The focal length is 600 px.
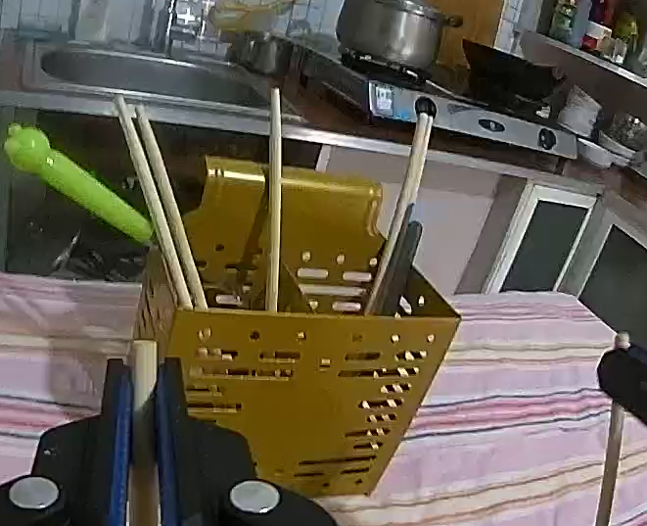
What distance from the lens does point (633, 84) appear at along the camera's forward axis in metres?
1.894

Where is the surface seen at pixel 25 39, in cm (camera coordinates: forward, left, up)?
(114.2, 63.0, 49.6)

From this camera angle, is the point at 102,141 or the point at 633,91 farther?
the point at 633,91

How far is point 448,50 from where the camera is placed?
1.755m

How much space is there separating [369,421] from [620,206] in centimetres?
144.0

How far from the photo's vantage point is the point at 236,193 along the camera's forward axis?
0.998 feet

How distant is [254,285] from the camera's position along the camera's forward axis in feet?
1.087

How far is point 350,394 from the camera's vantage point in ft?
0.988

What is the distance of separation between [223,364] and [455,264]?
1334 mm

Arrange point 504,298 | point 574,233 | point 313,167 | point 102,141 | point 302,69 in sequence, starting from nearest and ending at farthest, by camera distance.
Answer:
point 504,298 < point 102,141 < point 313,167 < point 302,69 < point 574,233

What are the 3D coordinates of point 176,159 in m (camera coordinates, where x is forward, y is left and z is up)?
(1.078, 0.267, 0.192)

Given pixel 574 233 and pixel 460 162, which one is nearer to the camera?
pixel 460 162

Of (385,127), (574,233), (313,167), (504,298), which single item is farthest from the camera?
(574,233)

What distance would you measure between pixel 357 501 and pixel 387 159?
95.6 centimetres

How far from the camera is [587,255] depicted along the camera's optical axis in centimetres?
159.0

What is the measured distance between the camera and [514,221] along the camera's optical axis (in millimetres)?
1446

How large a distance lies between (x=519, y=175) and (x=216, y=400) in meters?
1.243

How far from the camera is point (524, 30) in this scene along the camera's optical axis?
6.141ft

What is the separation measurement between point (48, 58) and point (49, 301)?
0.830 m

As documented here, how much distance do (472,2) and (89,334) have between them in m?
1.706

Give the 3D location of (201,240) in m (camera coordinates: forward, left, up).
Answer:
(0.310, 0.063, 0.012)

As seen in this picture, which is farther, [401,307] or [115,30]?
[115,30]

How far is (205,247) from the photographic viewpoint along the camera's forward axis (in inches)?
12.30
